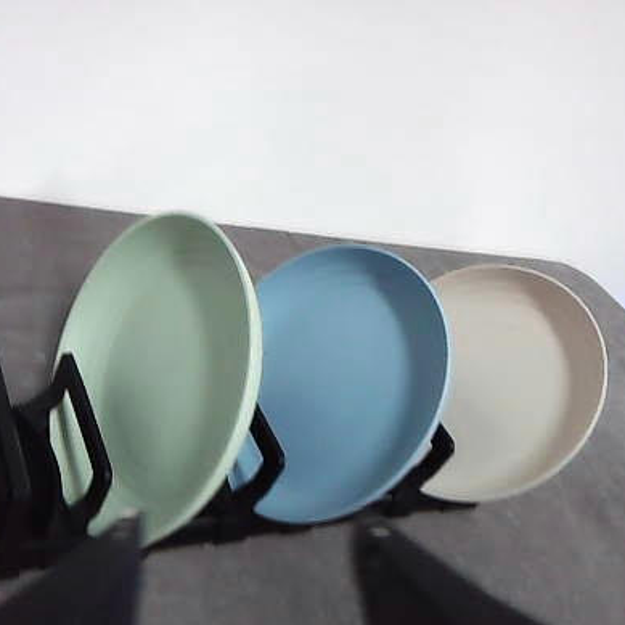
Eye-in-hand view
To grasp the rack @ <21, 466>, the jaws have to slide left.
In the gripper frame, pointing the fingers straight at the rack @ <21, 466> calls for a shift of 12.4 cm left and 10.8 cm down.
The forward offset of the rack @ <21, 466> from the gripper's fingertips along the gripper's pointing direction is 24.1 cm.
